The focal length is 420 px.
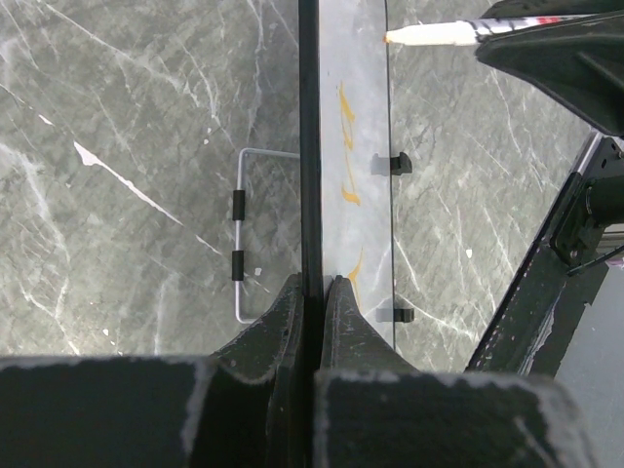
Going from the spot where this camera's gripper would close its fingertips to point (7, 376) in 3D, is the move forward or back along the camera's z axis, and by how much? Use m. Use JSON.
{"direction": "back", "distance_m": 0.112}

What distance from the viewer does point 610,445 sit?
537 millimetres

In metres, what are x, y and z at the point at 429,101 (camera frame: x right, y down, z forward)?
(0.131, -0.147, 0.461)

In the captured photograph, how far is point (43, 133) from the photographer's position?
32.7 cm

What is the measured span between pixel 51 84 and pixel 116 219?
112 millimetres

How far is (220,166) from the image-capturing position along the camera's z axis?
37.4cm

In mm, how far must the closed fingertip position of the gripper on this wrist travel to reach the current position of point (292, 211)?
250

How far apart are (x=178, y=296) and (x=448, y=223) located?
0.290 m

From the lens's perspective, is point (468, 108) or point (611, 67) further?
point (468, 108)

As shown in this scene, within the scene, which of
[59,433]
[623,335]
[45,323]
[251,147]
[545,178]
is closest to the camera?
[59,433]

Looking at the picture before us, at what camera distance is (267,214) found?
0.386 metres

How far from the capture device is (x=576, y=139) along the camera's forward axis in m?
0.550

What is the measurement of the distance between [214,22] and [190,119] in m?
0.092

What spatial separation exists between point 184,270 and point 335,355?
0.981ft

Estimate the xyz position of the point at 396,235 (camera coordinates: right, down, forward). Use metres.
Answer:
(0.089, 0.002, 0.435)

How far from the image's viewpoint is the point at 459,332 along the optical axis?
45.8 cm

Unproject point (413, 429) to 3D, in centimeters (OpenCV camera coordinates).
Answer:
(0.8, 1.5, 3.2)

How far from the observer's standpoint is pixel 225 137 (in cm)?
37.7

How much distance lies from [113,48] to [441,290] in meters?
0.382

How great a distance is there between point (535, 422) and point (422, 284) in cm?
42.6

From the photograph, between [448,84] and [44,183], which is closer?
[44,183]

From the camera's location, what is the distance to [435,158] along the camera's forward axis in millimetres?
459

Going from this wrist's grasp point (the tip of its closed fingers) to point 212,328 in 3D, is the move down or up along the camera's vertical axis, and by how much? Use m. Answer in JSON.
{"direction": "down", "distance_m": 0.062}

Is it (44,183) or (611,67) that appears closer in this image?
(611,67)

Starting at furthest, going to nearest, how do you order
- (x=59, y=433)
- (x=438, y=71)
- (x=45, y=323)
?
(x=438, y=71), (x=45, y=323), (x=59, y=433)

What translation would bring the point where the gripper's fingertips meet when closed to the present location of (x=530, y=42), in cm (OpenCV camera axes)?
(8.2, -9.4, 1.0)

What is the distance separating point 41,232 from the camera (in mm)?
323
